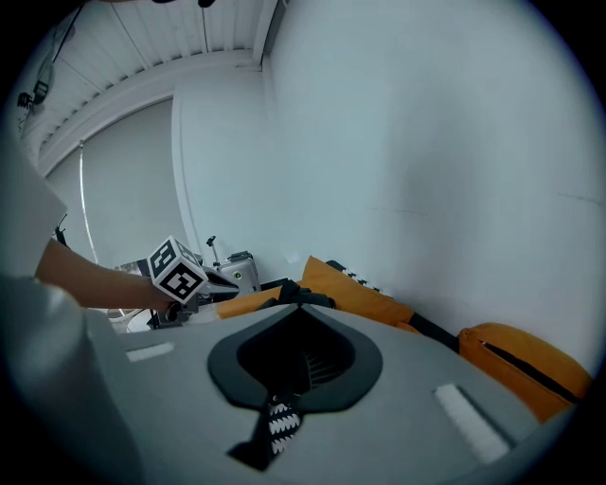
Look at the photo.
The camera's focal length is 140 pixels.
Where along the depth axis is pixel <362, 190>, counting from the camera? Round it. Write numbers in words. forty-eight centimetres
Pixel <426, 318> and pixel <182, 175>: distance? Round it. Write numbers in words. one hundred ninety-seven centimetres
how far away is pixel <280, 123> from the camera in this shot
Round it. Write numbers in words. one hundred five centimetres
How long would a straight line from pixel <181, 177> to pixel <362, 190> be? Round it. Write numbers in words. one hundred sixty-three centimetres
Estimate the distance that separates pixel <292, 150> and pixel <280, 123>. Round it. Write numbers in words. thirty-eight centimetres
